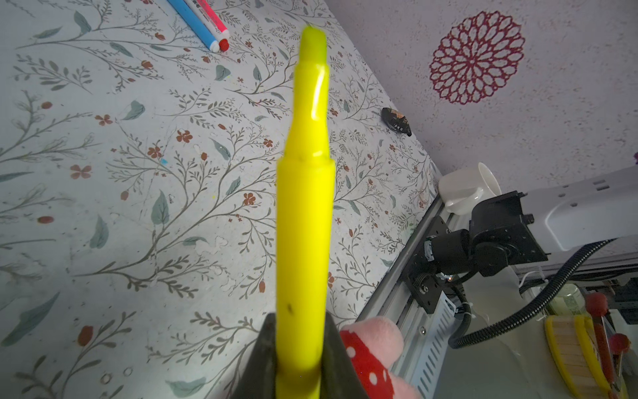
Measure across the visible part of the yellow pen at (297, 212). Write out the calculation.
Actual size: about 1.4 cm
Edge pixels: (277, 212), (331, 213)
Apparent size = sqrt((331 - 277)^2 + (213 - 212)^2) = 54 px
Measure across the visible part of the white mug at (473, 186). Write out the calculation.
Actual size: about 11.8 cm
Edge pixels: (443, 200), (494, 177)
Apparent size = sqrt((494 - 443)^2 + (200 - 177)^2) = 56 px
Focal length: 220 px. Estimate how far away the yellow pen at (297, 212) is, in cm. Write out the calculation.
Depth = focal length * actual size / apparent size = 220 * 1.4 / 54 = 5.7 cm
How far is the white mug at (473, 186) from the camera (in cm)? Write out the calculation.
Depth = focal length * actual size / apparent size = 220 * 11.8 / 56 = 46.4 cm
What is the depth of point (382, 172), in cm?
43.5
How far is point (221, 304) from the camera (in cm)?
20.5
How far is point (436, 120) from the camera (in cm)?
59.0
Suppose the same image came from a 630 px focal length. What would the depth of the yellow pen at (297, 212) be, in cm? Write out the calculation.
Depth = focal length * actual size / apparent size = 630 * 1.4 / 54 = 16.3 cm
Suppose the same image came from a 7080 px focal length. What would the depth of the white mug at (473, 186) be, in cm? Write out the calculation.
Depth = focal length * actual size / apparent size = 7080 * 11.8 / 56 = 1491.9 cm
